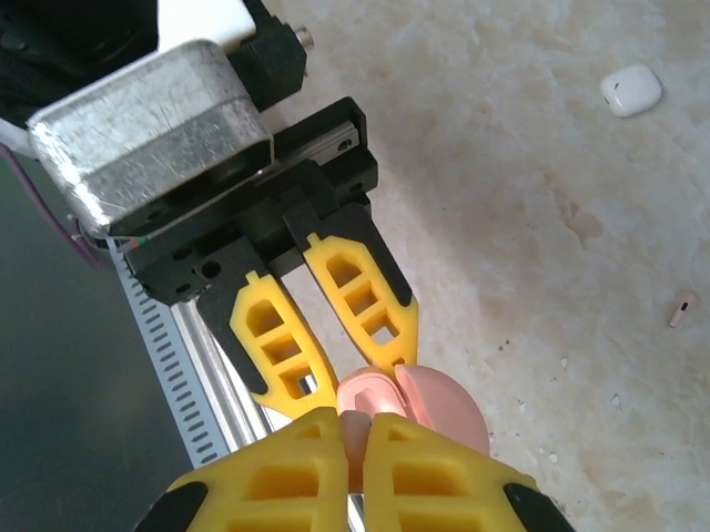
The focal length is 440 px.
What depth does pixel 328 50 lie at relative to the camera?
0.48m

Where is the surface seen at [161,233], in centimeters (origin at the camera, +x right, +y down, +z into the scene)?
(-6.2, -1.2, 14.0)

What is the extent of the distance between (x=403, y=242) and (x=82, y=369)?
36.5cm

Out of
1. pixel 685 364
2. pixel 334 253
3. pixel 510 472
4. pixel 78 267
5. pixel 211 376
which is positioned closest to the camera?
pixel 510 472

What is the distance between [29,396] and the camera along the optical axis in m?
0.47

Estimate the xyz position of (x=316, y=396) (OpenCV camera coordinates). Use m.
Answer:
(-0.012, 0.041, 0.141)

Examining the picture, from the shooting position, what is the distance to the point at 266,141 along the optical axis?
0.301 ft

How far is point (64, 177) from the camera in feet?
0.26

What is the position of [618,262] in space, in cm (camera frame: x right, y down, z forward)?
(23.8, -0.8, 39.2)

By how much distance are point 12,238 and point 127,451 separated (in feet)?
0.94

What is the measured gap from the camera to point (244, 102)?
8.7cm

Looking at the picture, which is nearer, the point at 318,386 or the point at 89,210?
the point at 89,210

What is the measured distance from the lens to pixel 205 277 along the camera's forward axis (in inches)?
5.56

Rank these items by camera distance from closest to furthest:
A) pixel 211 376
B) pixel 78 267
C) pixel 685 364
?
pixel 685 364 → pixel 211 376 → pixel 78 267

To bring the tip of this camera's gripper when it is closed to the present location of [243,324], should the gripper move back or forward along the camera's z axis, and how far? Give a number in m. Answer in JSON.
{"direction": "forward", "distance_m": 0.045}

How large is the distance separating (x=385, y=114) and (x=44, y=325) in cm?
43.7

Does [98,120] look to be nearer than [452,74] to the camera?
Yes

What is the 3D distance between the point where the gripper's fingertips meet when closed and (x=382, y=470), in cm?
2.7

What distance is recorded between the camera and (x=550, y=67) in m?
0.43

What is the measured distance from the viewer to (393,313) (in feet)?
0.47

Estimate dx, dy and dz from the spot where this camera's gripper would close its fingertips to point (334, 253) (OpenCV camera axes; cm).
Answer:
(-0.7, -4.1, 4.8)

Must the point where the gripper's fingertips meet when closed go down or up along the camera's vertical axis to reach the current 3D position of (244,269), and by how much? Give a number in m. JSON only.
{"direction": "up", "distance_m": 0.036}

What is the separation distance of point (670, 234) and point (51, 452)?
0.65 metres

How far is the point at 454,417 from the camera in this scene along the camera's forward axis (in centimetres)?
12.6

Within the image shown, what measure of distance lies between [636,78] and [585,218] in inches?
5.37

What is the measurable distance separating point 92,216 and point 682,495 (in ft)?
1.51

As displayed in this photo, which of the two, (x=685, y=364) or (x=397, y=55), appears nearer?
(x=685, y=364)
